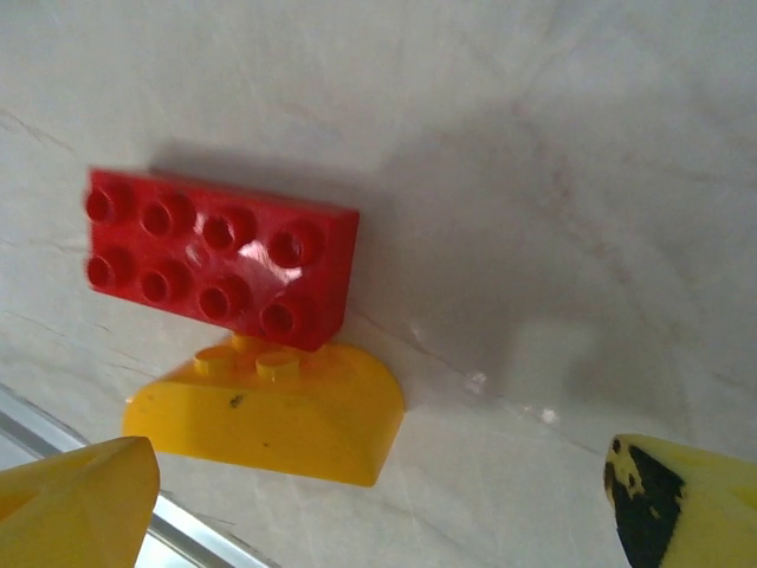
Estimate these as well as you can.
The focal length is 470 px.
In the gripper frame, how far must I translate up or down so I'm aligned with the red oblong brick seen at <220, 257>, in cm? No need to be exact.
Answer:
up by 3
Looking at the image, how far left or right of the fingertips is the red oblong brick seen at <220, 257>, in cm? No need to be exact.
Answer:
left by 4
What distance is the rounded yellow brick seen at <265, 415> from the camera at, in cm? No need to be exact. Digits only.
Answer:
10
Which way is the rounded yellow brick seen at <265, 415>, left or right of the gripper jaws?
Answer:
left
How much more forward travel do the fingers need to be level with the red oblong brick seen at <220, 257>, in cm? No need to be exact. Digits only.
Answer:
3
